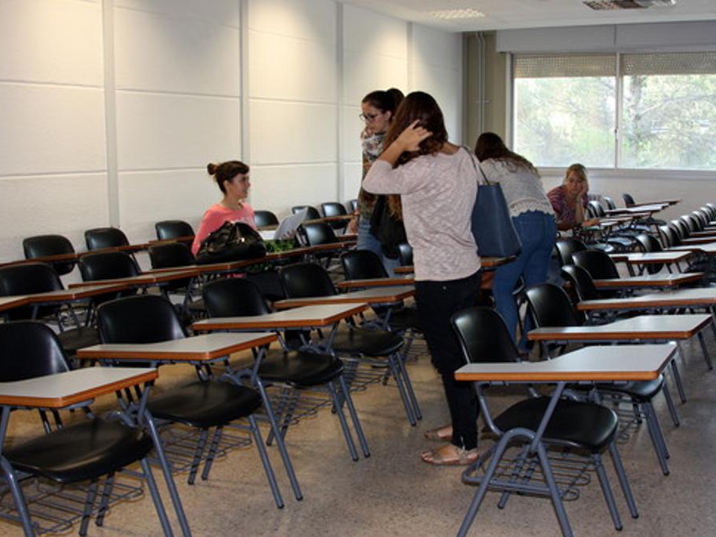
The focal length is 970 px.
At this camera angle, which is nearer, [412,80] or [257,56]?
[257,56]

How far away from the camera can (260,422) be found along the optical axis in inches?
201

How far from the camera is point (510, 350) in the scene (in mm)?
4187

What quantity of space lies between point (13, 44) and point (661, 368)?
18.3 ft

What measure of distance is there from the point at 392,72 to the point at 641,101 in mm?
3894

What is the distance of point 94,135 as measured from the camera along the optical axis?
791 cm

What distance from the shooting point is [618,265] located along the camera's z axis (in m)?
12.0

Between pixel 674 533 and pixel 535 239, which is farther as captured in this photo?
pixel 535 239

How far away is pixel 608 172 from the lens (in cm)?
1420

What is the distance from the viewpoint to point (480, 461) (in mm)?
3723

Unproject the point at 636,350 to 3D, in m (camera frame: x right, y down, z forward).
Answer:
(1.08, 0.32, 3.73)

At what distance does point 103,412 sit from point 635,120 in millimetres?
10400

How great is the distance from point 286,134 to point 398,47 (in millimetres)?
2978

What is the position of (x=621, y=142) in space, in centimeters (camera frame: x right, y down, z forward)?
(387, -184, 1410)

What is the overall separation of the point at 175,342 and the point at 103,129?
4.29 m

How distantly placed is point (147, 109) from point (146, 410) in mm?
5161

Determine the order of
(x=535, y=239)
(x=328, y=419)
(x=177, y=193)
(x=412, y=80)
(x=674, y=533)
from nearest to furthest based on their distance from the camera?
(x=674, y=533) → (x=328, y=419) → (x=535, y=239) → (x=177, y=193) → (x=412, y=80)

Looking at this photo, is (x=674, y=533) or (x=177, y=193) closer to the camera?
(x=674, y=533)

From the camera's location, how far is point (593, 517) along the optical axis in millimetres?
3999

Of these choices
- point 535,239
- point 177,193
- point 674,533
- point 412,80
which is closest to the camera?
point 674,533

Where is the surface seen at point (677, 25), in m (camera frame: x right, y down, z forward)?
(4.43, -3.38, 13.33)

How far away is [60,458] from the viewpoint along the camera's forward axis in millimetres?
3362

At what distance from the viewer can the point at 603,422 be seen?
3.66 meters
